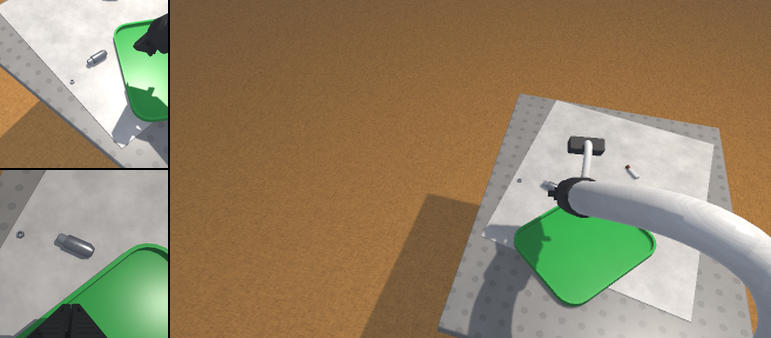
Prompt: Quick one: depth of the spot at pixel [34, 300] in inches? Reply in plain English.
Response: Depth: 9.2 inches.

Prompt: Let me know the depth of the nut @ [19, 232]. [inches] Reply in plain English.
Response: 10.5 inches.

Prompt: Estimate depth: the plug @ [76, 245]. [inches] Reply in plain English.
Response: Estimated at 9.4 inches.

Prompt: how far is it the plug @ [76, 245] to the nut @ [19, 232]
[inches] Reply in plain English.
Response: Looks like 3.6 inches.

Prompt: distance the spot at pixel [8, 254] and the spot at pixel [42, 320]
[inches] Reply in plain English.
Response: Best guess: 4.3 inches.

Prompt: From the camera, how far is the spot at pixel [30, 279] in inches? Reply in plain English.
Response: The spot at pixel [30, 279] sits about 9.6 inches away.

